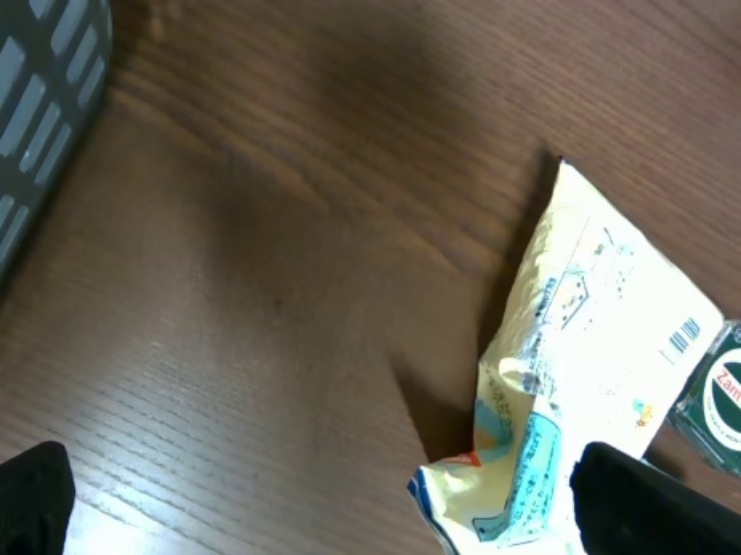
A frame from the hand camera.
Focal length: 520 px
### To centre the small barcode located at (684, 337), which direction would be counterproductive to pan, right or left?
Left.

### In the picture, is moving to the small barcode located at (684, 337) from the centre a move away from or towards the right edge?
Towards.

